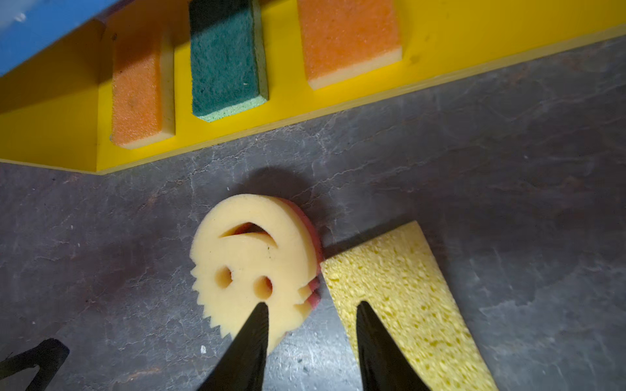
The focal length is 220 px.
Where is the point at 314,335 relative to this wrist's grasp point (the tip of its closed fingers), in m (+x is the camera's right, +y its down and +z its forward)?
(0.005, 0.060, 0.084)

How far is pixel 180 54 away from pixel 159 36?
23mm

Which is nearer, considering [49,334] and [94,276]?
[94,276]

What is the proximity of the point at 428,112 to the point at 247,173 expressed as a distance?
0.530ft

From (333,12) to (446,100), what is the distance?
103 millimetres

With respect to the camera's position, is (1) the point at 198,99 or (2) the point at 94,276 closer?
(1) the point at 198,99

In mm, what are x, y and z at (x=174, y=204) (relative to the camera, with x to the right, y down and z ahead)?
(-147, 14, 241)

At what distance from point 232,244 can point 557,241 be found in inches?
8.46

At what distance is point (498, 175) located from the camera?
0.480ft

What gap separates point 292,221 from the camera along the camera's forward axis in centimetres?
15.7

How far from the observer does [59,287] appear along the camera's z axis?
0.30 m

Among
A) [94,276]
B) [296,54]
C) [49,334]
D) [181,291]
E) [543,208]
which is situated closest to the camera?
[543,208]

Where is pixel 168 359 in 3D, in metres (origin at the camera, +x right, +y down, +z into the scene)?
(-0.143, 0.162, 0.224)

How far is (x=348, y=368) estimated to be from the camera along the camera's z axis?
0.17 metres

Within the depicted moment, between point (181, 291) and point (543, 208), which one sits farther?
point (181, 291)

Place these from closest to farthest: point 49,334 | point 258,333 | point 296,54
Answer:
point 258,333 → point 296,54 → point 49,334

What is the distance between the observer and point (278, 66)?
0.20 meters

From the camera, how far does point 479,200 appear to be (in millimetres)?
149

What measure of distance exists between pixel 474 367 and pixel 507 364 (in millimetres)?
27

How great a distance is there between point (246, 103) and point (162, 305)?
0.705ft

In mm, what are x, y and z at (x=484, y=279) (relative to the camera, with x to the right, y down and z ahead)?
(116, 55, 144)

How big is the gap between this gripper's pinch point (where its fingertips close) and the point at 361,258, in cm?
7.5

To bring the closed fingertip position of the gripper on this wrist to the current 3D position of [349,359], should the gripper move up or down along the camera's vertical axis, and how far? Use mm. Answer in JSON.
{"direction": "down", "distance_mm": 71}

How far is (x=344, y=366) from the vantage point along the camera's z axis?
168mm

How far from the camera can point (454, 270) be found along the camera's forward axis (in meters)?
0.15

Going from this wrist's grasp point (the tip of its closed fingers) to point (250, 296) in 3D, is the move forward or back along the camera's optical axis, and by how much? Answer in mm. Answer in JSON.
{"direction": "forward", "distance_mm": 68}

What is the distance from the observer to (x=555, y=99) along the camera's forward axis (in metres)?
0.14
